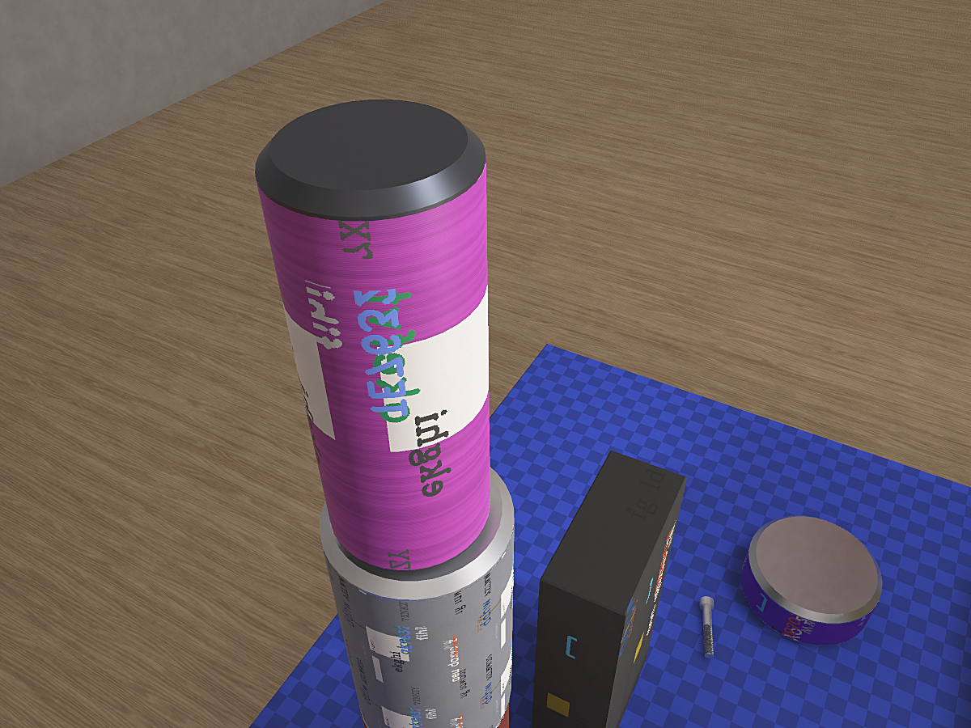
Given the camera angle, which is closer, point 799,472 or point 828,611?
point 828,611

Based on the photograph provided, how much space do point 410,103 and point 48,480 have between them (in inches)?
70.41

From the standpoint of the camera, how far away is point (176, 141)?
2.877m

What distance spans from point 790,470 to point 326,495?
499 millimetres

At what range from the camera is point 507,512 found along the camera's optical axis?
280 mm

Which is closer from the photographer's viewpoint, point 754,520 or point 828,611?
point 828,611

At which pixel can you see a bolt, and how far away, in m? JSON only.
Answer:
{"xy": [707, 625], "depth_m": 0.547}

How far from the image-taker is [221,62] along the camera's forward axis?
10.628 ft

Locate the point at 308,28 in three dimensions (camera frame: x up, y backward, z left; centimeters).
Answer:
(144.9, -358.4, 76.4)

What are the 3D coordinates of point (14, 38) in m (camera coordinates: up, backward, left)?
(0.993, -2.530, 1.435)

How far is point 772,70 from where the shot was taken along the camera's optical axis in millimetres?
3279

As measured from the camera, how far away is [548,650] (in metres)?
0.409

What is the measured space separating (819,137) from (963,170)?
0.458 meters

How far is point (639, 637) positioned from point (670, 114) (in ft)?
9.232

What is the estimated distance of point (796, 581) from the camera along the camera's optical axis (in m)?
0.539

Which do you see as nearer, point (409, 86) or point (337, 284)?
point (337, 284)

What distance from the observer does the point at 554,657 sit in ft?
1.345

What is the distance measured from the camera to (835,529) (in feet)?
1.869
